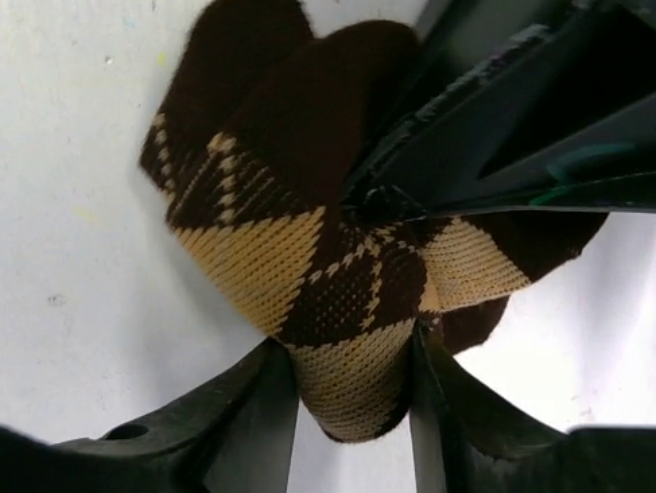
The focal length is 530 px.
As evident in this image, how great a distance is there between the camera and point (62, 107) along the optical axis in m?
0.126

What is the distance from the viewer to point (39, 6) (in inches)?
4.71

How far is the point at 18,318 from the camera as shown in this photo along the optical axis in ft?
0.446

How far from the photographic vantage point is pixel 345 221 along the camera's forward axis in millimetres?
112

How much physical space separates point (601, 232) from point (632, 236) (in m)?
0.019

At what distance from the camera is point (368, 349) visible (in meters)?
0.118

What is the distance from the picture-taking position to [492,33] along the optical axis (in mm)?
81

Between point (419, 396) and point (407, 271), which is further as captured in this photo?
point (407, 271)

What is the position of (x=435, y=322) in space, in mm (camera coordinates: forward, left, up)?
(136, -28, -20)

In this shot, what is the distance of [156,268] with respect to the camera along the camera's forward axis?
0.144 m

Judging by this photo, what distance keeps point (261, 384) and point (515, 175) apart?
0.064 metres

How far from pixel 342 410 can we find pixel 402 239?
0.044 m

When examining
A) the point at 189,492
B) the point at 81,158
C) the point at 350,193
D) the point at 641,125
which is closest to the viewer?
the point at 189,492

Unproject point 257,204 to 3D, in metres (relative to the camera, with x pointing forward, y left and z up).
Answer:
(0.107, 0.014, 0.008)

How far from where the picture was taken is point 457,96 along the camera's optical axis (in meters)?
0.089

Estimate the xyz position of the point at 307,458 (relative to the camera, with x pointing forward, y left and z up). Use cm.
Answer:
(18.0, 0.7, -7.3)

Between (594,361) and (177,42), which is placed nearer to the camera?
(177,42)

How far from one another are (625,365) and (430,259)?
16.1 cm

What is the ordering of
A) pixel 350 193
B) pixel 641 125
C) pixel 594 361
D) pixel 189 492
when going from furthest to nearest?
1. pixel 594 361
2. pixel 350 193
3. pixel 641 125
4. pixel 189 492

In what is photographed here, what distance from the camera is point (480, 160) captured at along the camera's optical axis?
0.334ft

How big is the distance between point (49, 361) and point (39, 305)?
16 millimetres

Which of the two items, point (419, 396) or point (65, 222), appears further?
point (65, 222)

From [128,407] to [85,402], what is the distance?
1.1 centimetres
